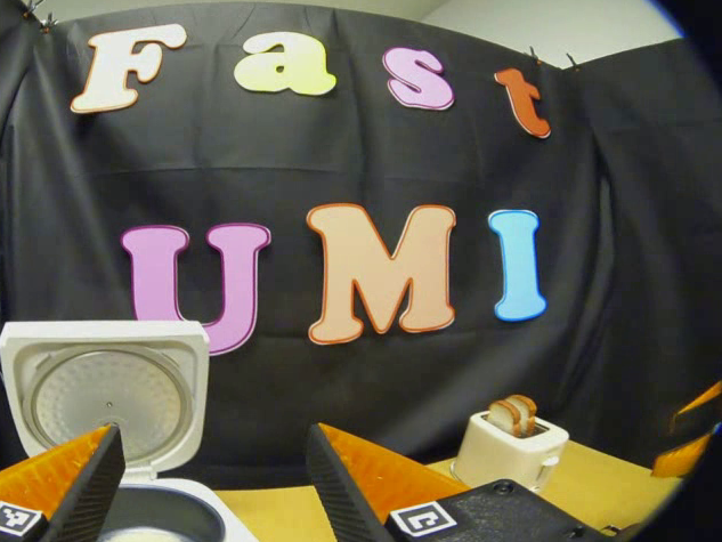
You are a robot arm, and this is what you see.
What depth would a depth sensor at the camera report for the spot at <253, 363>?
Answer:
683 millimeters
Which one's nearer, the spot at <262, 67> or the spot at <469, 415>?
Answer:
the spot at <262, 67>
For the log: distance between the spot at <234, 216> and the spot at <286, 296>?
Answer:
207 millimeters
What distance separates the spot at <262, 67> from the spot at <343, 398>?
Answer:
847 millimeters
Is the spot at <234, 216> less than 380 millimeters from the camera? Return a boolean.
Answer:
false
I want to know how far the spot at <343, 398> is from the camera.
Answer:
735 millimeters
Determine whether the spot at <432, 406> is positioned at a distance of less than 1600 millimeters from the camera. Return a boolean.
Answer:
true
